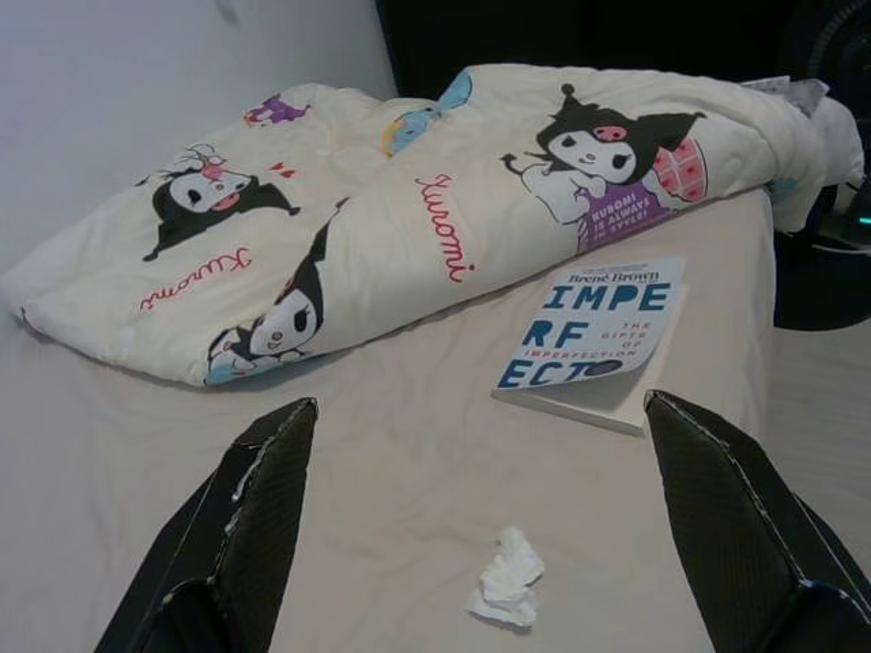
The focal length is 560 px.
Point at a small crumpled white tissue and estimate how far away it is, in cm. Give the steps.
Location: (508, 578)
Endpoints: (495, 622), (532, 547)
Size in pixels = √((532 − 495)² + (622 − 547)²) = 84 px
True size ≈ 5.9 cm
Depth = focal length × true size / size in pixels = 560 × 5.9 / 84 = 39.3 cm
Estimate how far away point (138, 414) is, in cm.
62.3
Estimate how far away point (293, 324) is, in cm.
57.9
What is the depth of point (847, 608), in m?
0.065
